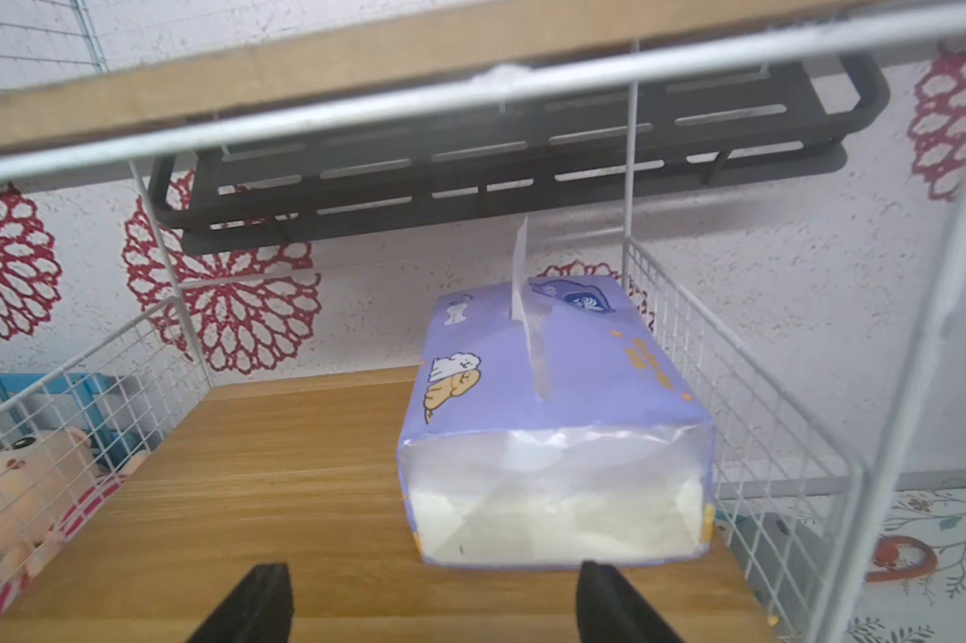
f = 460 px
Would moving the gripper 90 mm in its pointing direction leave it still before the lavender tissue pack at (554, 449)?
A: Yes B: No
B
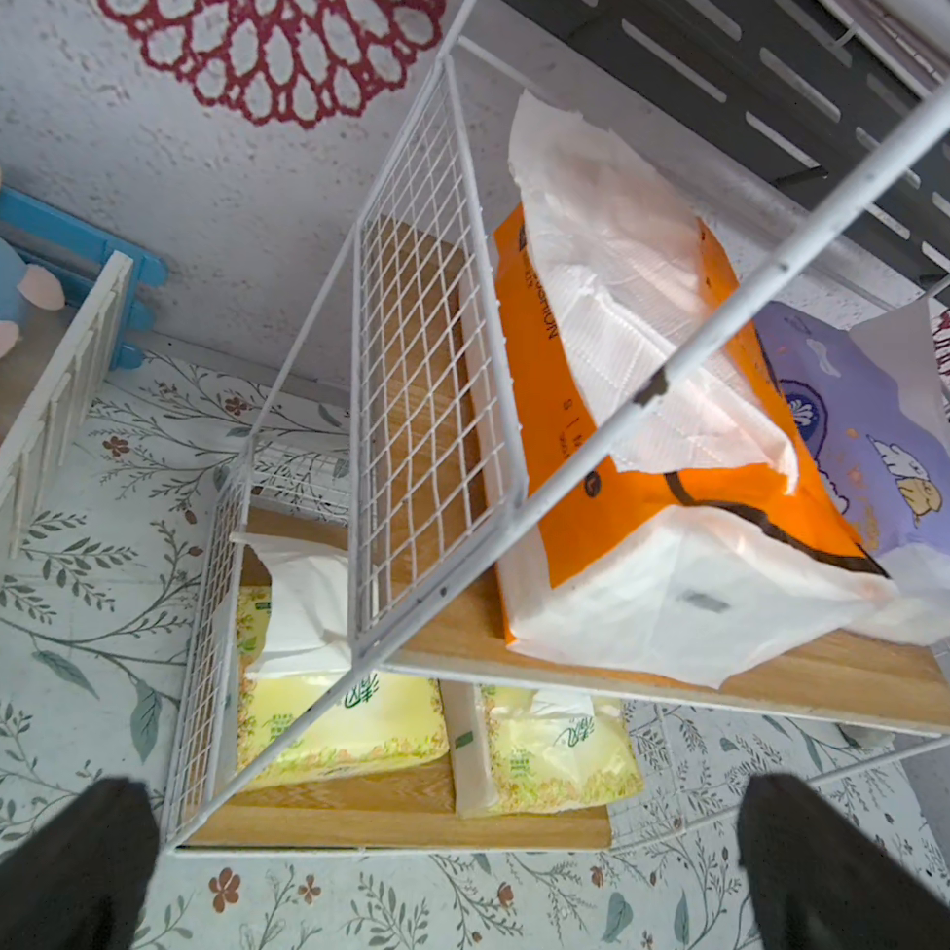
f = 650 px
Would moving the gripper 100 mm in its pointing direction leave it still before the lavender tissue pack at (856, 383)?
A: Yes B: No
A
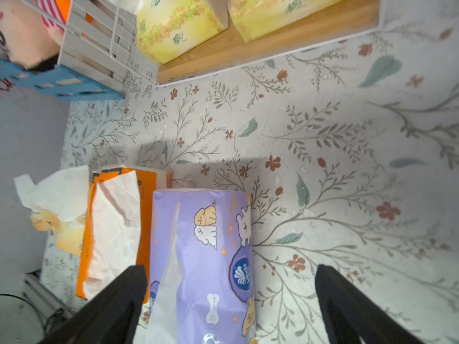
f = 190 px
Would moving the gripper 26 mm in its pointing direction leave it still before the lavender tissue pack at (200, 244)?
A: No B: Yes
B
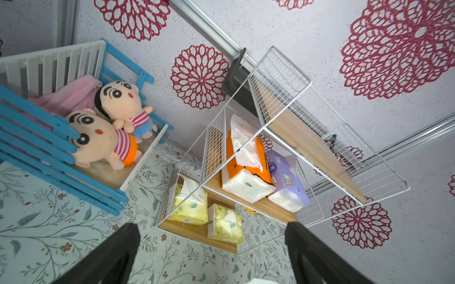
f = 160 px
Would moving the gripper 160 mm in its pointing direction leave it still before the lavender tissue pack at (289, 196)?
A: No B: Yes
B
